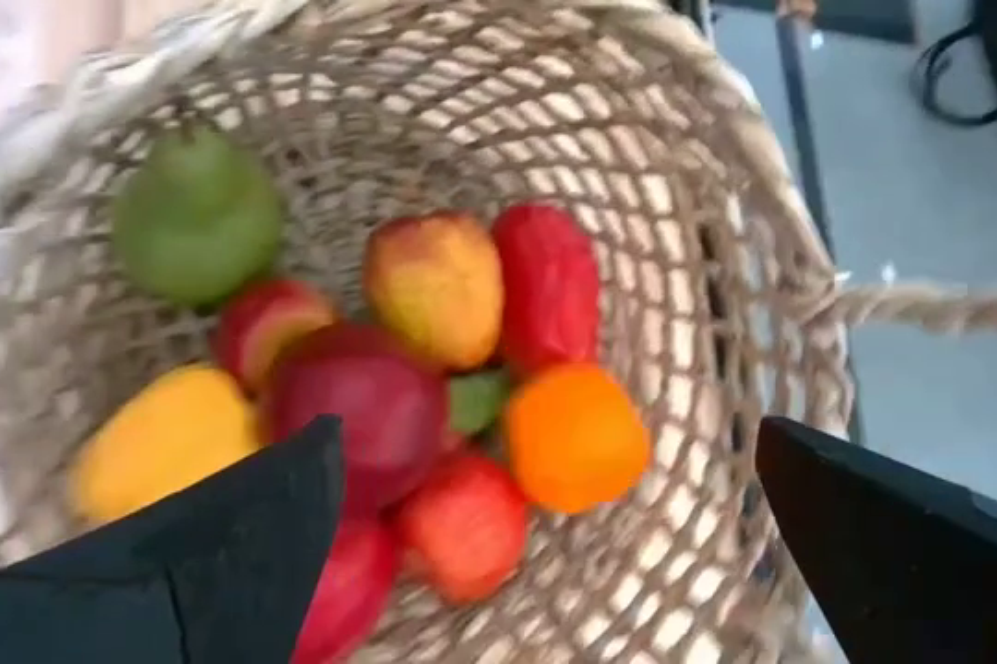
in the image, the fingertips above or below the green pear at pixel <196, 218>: Below.
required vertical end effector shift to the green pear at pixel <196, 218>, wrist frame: Up 1.2 centimetres.
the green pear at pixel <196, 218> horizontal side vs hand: Left.
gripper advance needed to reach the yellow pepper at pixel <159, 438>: 12.0 centimetres.
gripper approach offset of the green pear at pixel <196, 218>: 17.3 centimetres.
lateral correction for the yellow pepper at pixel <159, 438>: Left.
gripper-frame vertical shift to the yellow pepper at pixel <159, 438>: Down 7.0 centimetres.
